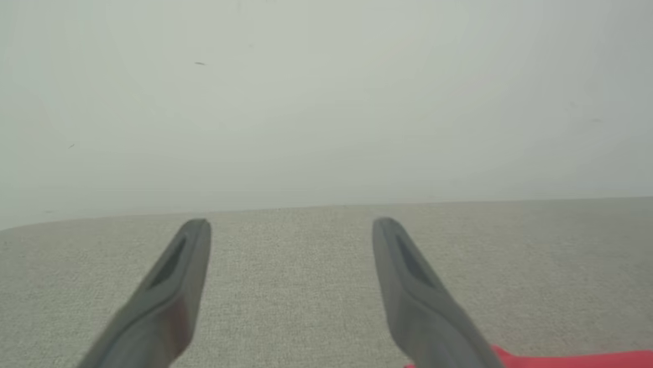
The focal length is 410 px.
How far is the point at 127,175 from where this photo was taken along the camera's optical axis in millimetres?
646

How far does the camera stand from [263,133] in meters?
0.646

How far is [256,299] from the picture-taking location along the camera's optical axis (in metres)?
0.338

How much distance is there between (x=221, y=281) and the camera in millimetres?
362

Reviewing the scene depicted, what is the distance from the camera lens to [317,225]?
1.540ft

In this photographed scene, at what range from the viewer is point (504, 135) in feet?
2.309

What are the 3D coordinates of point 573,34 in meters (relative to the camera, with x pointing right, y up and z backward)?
(0.383, 0.231, -0.657)

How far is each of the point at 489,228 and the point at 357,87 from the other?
0.296 m

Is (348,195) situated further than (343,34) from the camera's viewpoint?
Yes

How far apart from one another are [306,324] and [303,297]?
3.2 centimetres

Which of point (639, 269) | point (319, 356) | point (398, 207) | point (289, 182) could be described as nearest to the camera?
point (319, 356)

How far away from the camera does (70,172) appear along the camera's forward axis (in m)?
0.634

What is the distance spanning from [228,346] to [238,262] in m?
0.111

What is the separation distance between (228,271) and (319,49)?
0.374 m

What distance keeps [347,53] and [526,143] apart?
345mm

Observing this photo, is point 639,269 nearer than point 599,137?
Yes

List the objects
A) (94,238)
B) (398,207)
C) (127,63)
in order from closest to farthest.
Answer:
(94,238)
(398,207)
(127,63)

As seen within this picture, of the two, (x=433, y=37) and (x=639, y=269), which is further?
(x=433, y=37)

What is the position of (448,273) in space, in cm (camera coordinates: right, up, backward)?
(11.1, -8.1, -37.7)

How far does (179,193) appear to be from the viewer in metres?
0.665

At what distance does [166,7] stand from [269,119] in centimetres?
20.9

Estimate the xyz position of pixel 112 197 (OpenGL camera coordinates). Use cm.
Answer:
(-34.9, -2.1, -65.6)

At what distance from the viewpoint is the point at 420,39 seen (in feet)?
2.054
